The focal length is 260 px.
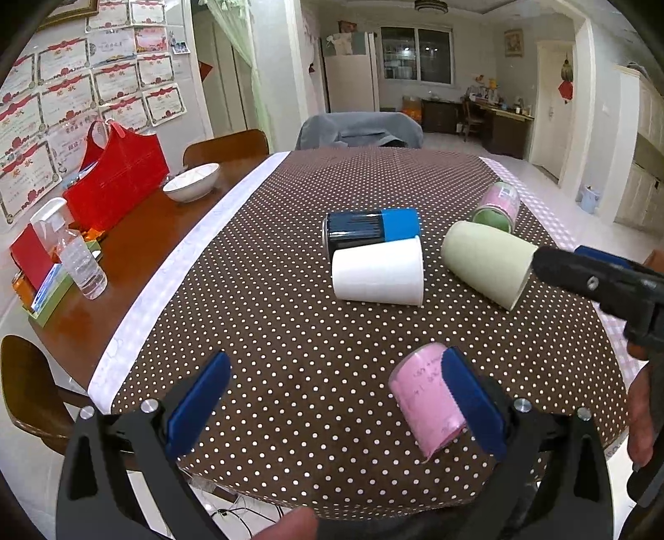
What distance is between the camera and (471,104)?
3202 millimetres

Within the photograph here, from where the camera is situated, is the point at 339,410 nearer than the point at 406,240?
Yes

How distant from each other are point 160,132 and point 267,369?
1.340 metres

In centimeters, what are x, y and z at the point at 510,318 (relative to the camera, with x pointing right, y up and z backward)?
(19.6, -5.2, -23.0)

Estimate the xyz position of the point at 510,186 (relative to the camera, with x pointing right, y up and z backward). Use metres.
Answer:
(0.303, 0.145, -0.344)

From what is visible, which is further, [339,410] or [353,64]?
[353,64]

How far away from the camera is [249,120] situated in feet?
6.802

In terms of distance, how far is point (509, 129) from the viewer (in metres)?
2.688

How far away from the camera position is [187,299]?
303 mm

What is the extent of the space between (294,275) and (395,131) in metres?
0.856

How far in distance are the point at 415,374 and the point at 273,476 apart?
0.135 metres

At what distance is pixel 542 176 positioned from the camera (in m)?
2.419

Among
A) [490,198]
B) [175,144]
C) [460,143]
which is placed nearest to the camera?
[490,198]

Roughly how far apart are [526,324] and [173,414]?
12.18 inches

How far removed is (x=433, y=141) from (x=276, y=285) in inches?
159.45

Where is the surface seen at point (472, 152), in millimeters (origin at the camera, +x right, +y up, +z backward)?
(2015, 1715, -3039)

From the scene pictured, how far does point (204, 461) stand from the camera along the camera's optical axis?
15.2 cm

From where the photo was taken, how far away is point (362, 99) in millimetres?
3172

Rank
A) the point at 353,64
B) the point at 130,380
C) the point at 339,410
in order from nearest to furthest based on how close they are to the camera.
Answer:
1. the point at 339,410
2. the point at 130,380
3. the point at 353,64

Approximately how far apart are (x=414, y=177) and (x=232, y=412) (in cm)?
54.6

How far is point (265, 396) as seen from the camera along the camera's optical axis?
0.662 feet

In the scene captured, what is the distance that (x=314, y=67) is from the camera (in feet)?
7.845

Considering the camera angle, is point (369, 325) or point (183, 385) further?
point (369, 325)
